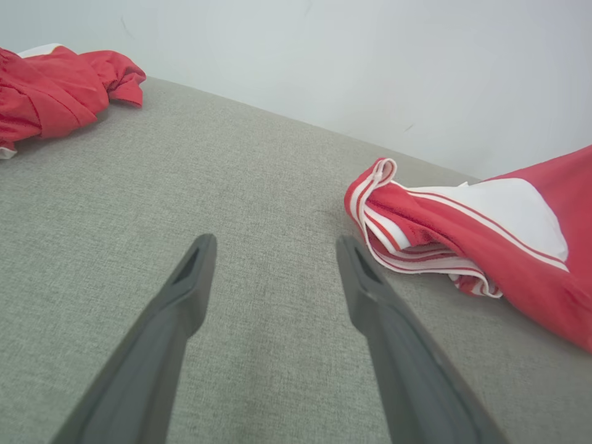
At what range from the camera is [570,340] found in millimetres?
229

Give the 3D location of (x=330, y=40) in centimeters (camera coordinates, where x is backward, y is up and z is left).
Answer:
(-53.5, 32.4, -6.1)

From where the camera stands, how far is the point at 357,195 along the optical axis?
0.720 feet

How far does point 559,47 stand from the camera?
21.36 inches

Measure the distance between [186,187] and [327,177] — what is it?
13.8cm

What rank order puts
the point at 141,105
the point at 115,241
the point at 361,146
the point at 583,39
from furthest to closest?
1. the point at 583,39
2. the point at 361,146
3. the point at 141,105
4. the point at 115,241

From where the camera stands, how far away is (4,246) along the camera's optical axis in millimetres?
160

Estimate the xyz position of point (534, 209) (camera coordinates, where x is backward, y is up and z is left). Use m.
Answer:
(-0.277, 0.011, -0.205)

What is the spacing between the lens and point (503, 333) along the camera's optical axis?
228mm

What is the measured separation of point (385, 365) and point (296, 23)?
0.587 metres

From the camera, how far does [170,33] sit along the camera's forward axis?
52.5 cm

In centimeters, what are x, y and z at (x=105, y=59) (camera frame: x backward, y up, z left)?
(-29.9, 17.6, 20.5)

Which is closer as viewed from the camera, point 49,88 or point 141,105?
point 49,88

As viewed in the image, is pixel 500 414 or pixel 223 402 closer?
pixel 223 402

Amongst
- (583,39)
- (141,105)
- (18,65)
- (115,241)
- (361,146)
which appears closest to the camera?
(115,241)

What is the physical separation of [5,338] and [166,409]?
0.136 meters

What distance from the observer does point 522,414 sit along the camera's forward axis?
0.192 m

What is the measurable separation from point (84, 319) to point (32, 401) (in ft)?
0.135

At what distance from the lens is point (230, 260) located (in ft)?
0.651

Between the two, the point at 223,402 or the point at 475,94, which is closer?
the point at 223,402

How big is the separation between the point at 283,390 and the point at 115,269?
0.118m

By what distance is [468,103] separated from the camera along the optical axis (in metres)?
0.604

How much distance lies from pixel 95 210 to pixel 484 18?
649 mm
